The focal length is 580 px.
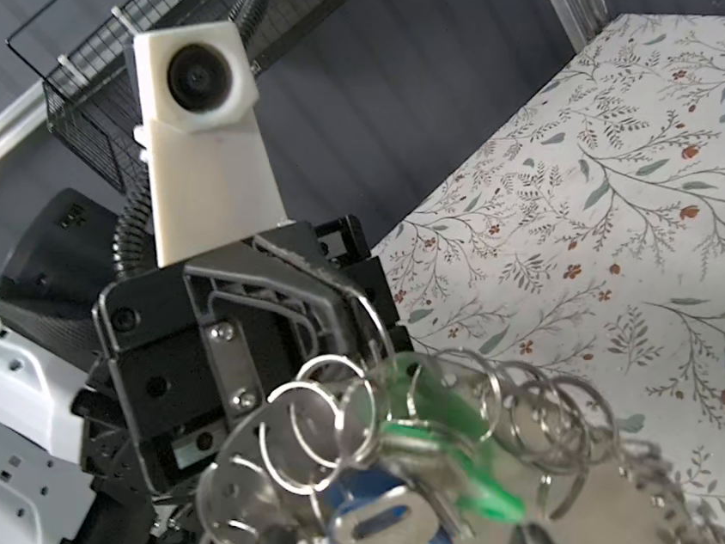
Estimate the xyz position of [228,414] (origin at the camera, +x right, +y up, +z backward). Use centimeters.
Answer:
(-4.2, -4.1, -19.0)

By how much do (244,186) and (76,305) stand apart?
10.7cm

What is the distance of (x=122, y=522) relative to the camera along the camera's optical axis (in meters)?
0.485

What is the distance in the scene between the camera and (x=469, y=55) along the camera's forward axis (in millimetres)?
789

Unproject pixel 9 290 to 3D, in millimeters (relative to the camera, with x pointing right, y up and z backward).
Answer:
(-147, -6, -255)

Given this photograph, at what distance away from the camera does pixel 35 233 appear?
255 mm

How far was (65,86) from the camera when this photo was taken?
2.095 ft

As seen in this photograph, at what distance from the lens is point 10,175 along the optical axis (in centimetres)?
67.3

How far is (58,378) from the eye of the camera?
310 millimetres

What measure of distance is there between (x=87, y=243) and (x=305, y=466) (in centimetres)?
17.3

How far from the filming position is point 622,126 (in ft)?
1.931

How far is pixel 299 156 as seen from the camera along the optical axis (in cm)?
76.1

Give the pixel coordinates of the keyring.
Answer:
(555,409)

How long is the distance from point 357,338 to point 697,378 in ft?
1.063

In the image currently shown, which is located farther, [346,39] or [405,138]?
[405,138]

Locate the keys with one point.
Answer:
[439, 426]

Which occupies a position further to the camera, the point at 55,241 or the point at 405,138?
the point at 405,138

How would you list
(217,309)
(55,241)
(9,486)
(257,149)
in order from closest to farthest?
(217,309), (257,149), (55,241), (9,486)

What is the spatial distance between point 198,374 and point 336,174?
60.8cm
